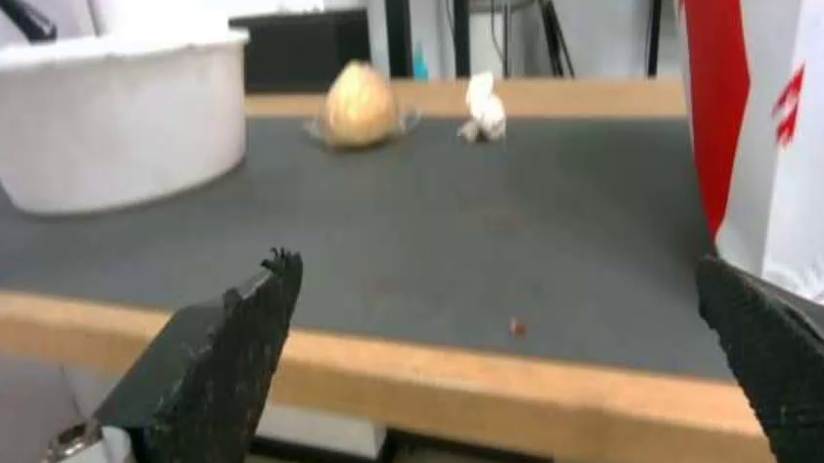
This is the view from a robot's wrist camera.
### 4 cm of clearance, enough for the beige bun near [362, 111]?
Nope.

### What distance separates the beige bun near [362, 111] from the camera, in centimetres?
48.6 cm.

